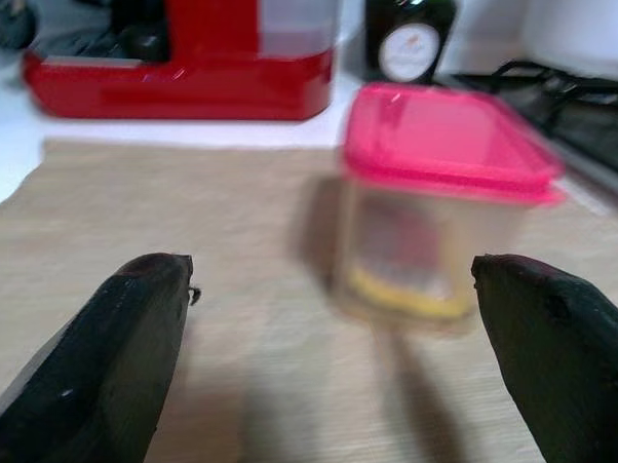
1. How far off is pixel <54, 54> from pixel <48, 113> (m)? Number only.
0.048
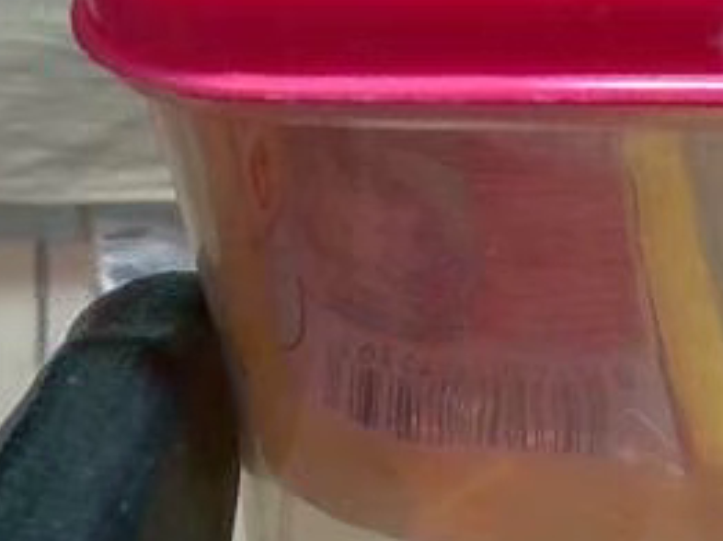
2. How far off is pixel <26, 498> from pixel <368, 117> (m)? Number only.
0.028
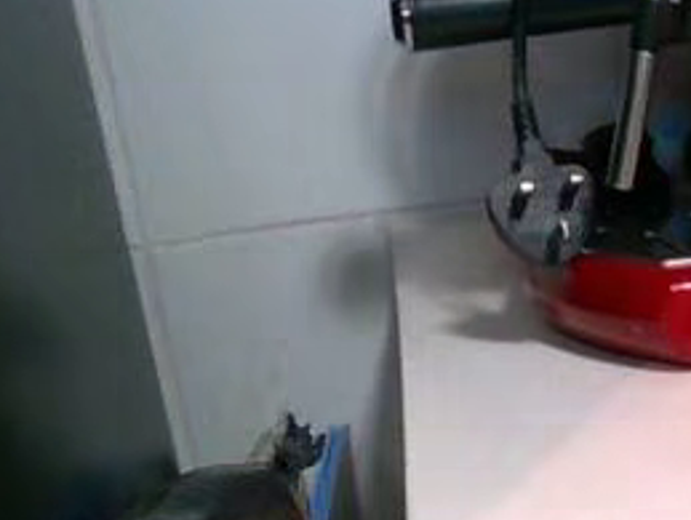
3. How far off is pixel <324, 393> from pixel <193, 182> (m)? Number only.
0.142
